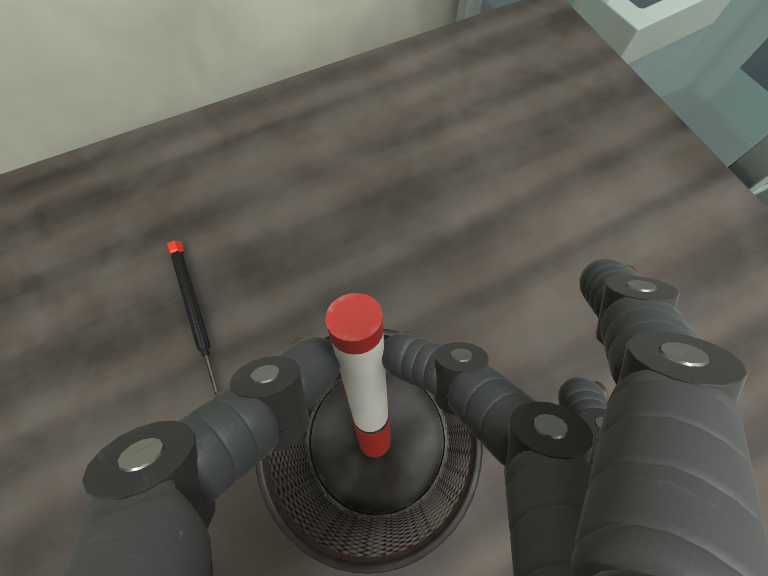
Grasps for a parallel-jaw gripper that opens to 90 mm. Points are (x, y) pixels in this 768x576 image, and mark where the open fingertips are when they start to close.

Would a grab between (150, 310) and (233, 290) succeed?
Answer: Yes

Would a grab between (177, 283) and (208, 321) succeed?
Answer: No

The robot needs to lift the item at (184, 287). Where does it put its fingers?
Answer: [[173, 323], [218, 305]]

